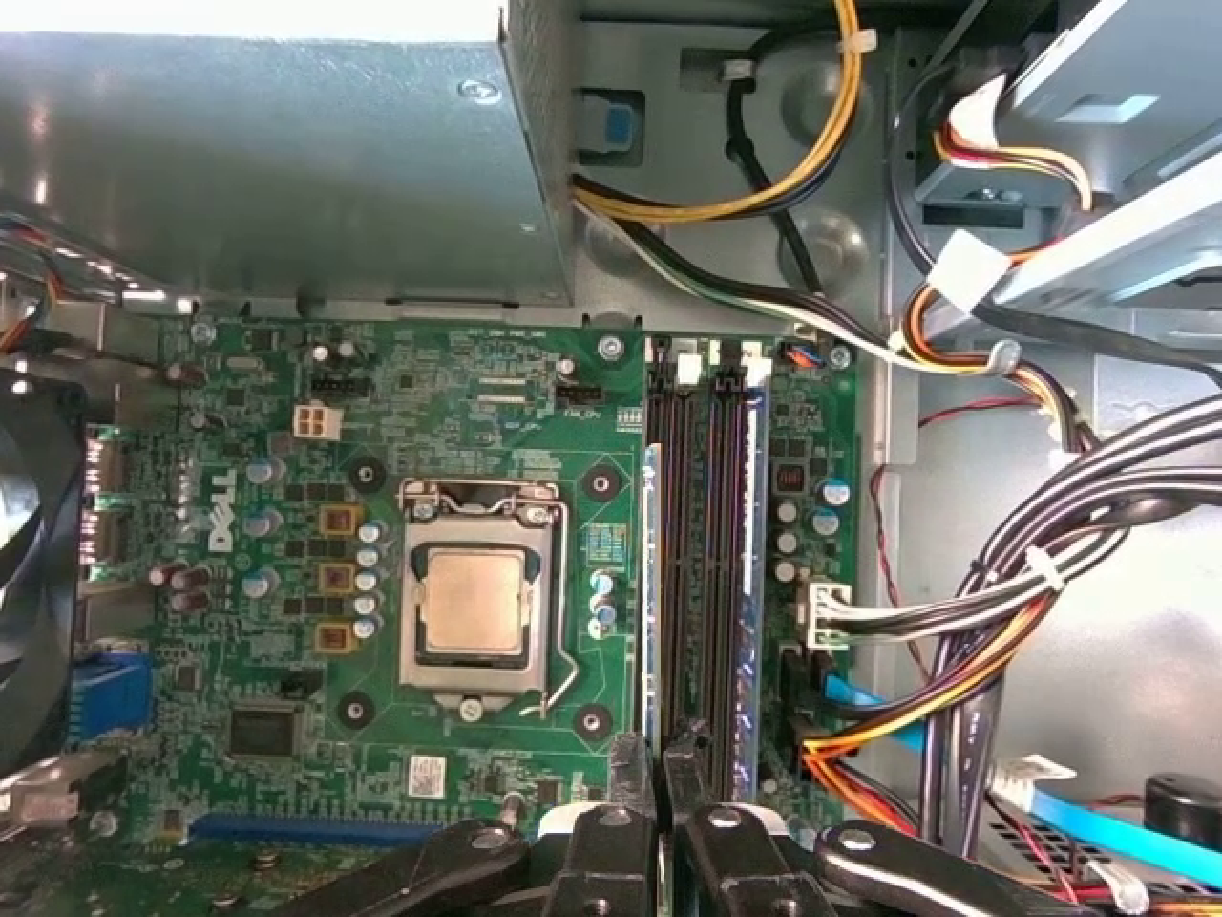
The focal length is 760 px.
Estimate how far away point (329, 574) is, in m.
0.233
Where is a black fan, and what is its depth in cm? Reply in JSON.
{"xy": [41, 409], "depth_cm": 18.1}
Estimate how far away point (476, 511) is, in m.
0.238
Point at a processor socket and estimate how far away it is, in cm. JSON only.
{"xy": [485, 558], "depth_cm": 23.6}
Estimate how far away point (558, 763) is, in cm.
23.8
